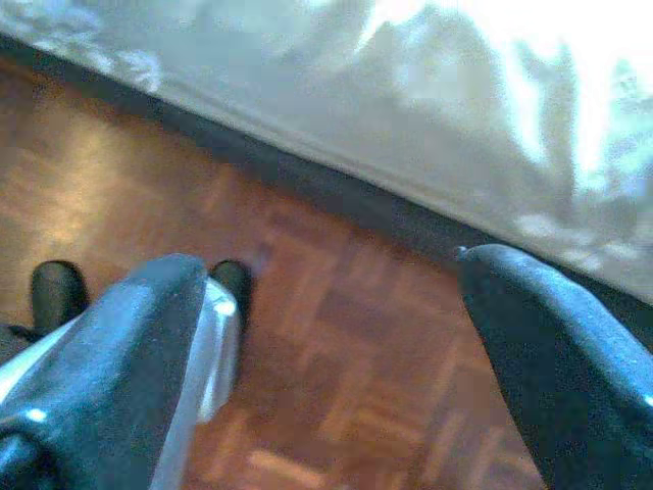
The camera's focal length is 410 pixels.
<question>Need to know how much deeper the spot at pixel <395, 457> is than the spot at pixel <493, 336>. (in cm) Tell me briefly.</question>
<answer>About 61.9 centimetres further away.</answer>
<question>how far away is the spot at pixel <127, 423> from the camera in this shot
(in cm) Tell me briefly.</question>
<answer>It's about 6.3 centimetres away.</answer>
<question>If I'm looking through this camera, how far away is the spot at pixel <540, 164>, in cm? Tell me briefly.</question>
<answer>Looks like 28.5 centimetres.</answer>
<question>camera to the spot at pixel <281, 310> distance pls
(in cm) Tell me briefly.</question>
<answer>Depth: 68.8 centimetres.</answer>
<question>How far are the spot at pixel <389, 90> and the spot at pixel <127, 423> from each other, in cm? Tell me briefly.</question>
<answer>Estimated: 25.8 centimetres.</answer>
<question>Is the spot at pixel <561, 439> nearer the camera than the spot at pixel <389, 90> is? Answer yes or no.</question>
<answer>yes</answer>
